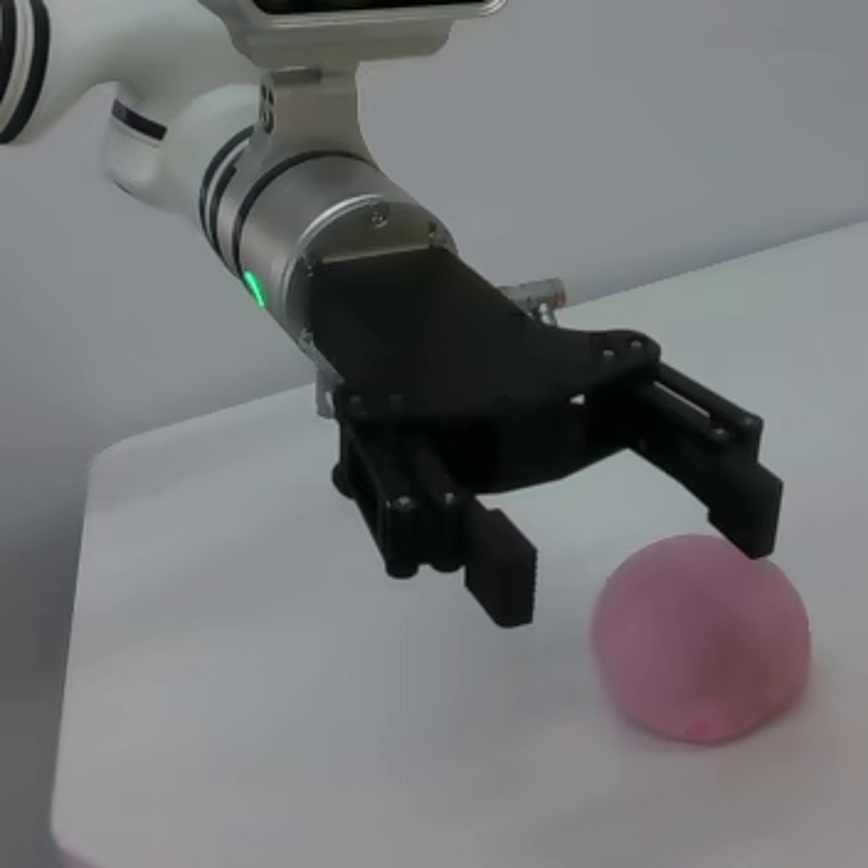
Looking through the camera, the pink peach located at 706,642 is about 44.8 cm away.
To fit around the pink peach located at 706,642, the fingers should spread 6.8 cm.
